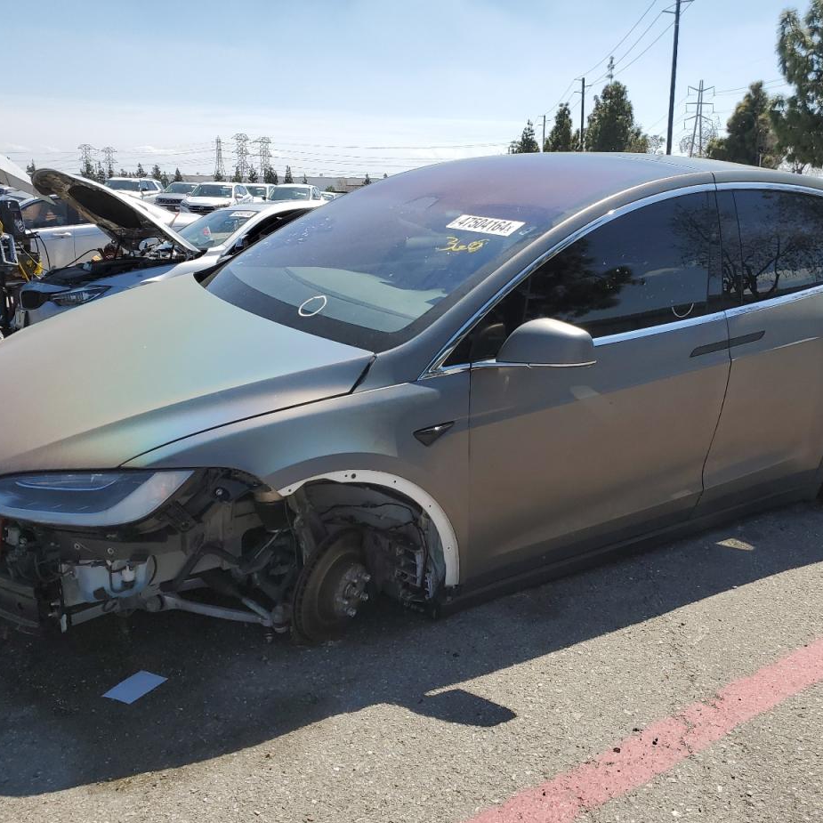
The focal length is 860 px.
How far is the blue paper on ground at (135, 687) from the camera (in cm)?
284.4
